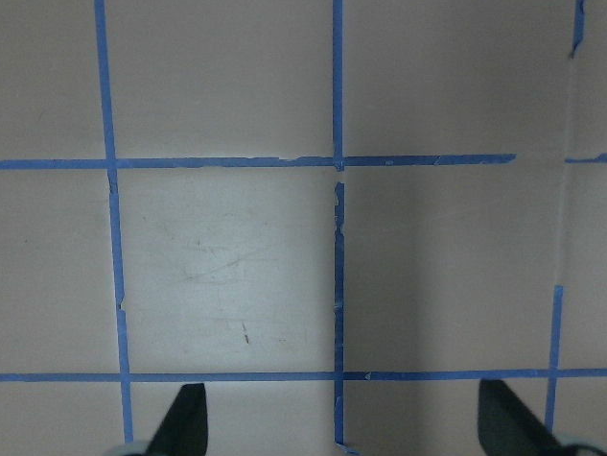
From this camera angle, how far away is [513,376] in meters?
0.50

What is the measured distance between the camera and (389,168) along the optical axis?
46.5cm

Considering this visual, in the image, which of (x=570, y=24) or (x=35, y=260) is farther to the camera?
(x=35, y=260)

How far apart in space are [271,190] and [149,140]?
0.447 feet

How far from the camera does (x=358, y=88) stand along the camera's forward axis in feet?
1.49

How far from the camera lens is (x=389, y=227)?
47.3 centimetres

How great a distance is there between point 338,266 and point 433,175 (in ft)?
0.45

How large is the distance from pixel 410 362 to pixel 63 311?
386 mm

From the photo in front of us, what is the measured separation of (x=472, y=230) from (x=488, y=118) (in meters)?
0.12

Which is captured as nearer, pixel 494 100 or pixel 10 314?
pixel 494 100

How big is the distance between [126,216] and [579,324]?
0.51 m

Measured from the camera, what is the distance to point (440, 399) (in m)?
0.50

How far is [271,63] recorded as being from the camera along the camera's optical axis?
1.476ft

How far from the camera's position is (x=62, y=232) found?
18.66 inches

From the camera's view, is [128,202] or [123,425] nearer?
[128,202]

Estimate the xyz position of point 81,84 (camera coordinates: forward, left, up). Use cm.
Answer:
(45.2, 22.6, 14.6)

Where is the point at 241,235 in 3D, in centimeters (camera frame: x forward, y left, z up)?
(47.5, 6.7, -0.8)

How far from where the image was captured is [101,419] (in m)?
0.50

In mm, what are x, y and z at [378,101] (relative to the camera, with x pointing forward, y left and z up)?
(455, -76, 129)

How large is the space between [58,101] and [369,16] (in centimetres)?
32.6

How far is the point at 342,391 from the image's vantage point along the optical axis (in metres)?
0.50
